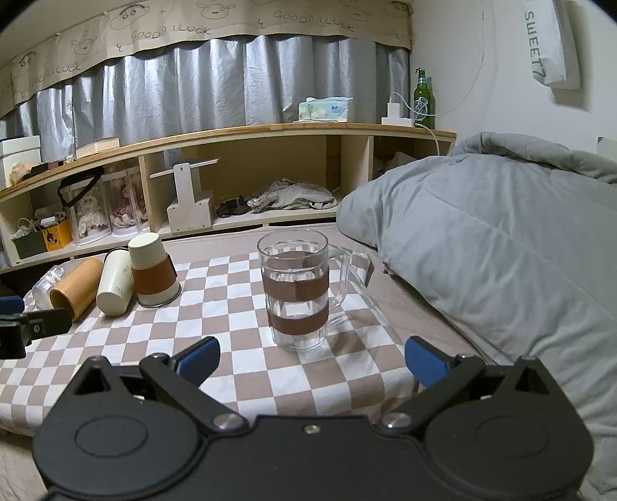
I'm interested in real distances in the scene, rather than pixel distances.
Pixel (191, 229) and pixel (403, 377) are 0.723 m apart.
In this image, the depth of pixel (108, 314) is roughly 0.380 m.
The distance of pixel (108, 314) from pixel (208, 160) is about 0.552 m.
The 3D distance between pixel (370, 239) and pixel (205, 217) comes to 0.476 m.
